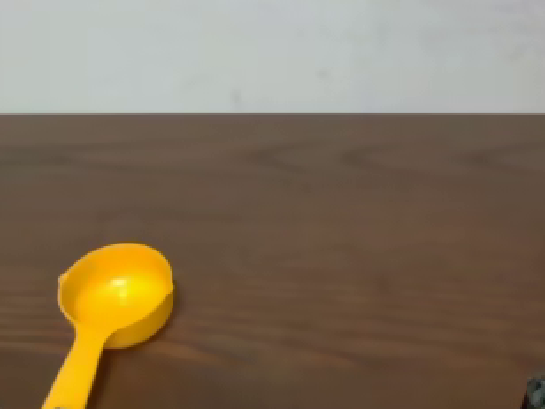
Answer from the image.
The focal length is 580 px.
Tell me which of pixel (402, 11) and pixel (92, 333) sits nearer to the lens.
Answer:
pixel (92, 333)
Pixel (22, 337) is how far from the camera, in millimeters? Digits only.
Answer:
332
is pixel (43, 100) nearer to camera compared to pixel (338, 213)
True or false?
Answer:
false
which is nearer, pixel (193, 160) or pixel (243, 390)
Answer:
pixel (243, 390)
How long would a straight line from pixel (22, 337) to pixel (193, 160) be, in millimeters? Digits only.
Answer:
234
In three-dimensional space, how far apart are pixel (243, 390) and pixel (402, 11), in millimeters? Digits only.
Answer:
406
